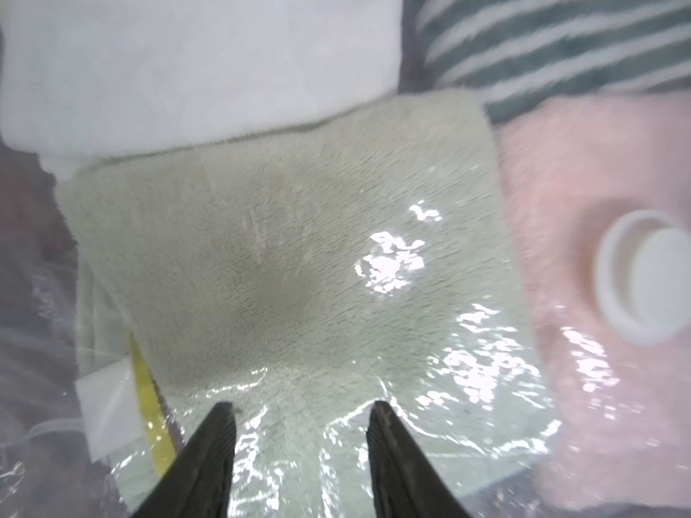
| the pink towel at (600, 157) height off gripper centerline, wrist view | up 6.1 centimeters |
| fingers to the pink towel at (600, 157) forward along the gripper's pointing direction | 7.0 centimeters |
| the white round valve at (651, 268) z distance from camera | 11.6 centimeters |
| claw alignment to the white round valve at (651, 268) | right 13.4 centimeters / up 2.8 centimeters |
| side shift to align with the pink towel at (600, 157) | right 12.9 centimeters |
